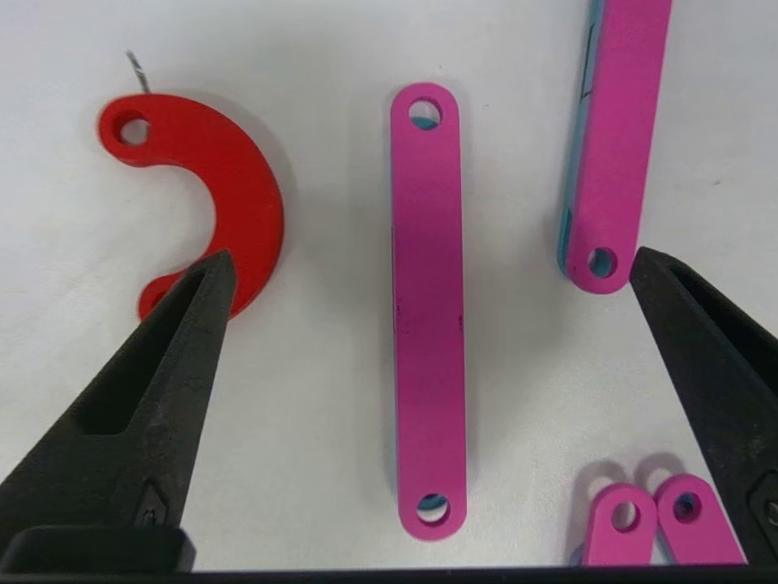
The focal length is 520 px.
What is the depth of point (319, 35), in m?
0.157
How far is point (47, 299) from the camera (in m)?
0.147
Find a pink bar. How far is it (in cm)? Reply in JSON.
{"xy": [429, 308], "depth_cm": 14.8}
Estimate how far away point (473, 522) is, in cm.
16.0
